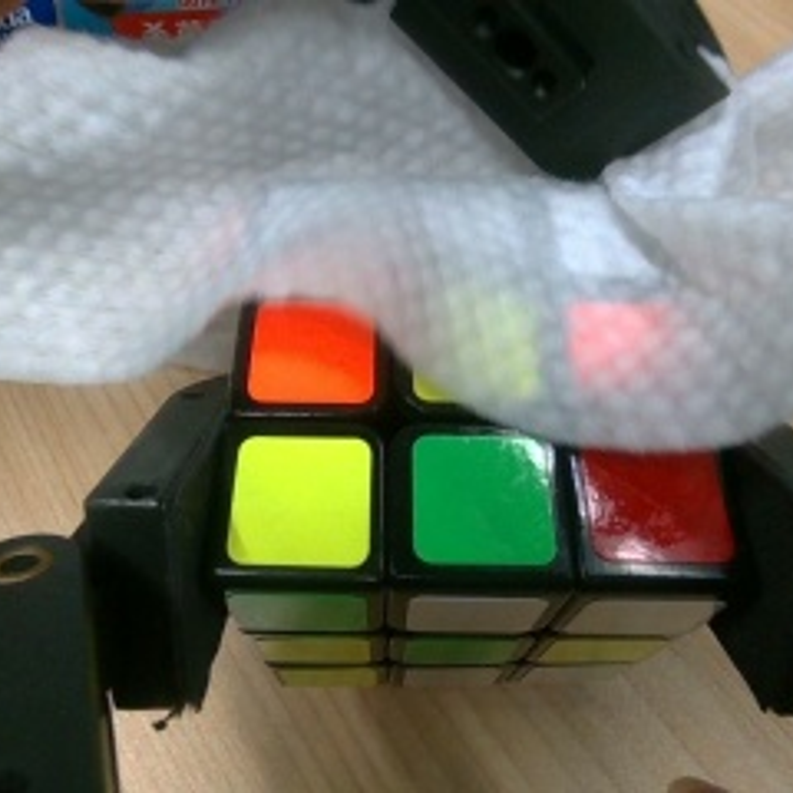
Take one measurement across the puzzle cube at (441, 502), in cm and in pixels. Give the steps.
Actual span ≈ 4.9 cm
Opposite edges: (222, 486), (729, 525)
Span in the image = √((729 - 222)² + (525 - 486)²) = 508 px
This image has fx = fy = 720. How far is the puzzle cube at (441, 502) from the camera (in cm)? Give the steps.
Depth = focal length × actual span / span in the image = 720 × 4.9 / 508 = 6.9 cm
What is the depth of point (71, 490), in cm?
16.0
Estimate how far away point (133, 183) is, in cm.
9.4
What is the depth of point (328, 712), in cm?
14.2
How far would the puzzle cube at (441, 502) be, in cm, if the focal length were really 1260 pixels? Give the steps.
Depth = focal length × actual span / span in the image = 1260 × 4.9 / 508 = 12.2 cm
